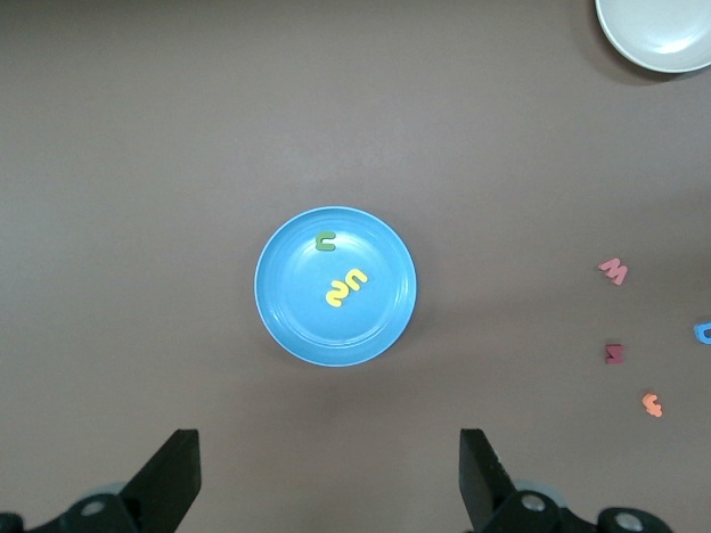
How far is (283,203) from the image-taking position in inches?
21.86

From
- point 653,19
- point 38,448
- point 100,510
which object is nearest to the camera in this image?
point 100,510

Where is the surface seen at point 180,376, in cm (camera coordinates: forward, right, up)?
(57.2, -22.7, -14.3)

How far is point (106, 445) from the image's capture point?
579 millimetres

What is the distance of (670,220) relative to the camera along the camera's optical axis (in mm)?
558

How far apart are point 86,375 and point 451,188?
53.0cm

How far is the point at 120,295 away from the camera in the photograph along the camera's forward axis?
0.564m

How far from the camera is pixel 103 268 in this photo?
1.841 ft

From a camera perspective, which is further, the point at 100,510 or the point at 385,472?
the point at 385,472

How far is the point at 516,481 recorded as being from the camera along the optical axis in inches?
23.02

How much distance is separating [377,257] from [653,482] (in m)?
0.483

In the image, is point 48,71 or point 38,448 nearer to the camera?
point 48,71

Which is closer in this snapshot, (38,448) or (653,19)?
(653,19)

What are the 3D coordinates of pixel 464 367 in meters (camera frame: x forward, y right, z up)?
(0.572, 0.142, -0.132)

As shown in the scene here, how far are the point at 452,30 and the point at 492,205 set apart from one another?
22.0 cm

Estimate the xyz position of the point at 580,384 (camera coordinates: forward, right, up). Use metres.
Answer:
(0.575, 0.297, -0.156)

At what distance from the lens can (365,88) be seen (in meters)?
0.545

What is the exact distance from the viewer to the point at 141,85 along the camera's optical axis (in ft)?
1.784

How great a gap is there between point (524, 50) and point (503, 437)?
1.628 ft

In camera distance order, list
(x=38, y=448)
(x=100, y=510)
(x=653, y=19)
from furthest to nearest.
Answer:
(x=38, y=448) → (x=653, y=19) → (x=100, y=510)

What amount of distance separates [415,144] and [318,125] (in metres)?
0.122

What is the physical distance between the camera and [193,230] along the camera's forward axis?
0.558 meters

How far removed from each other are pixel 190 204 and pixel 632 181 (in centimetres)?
56.0
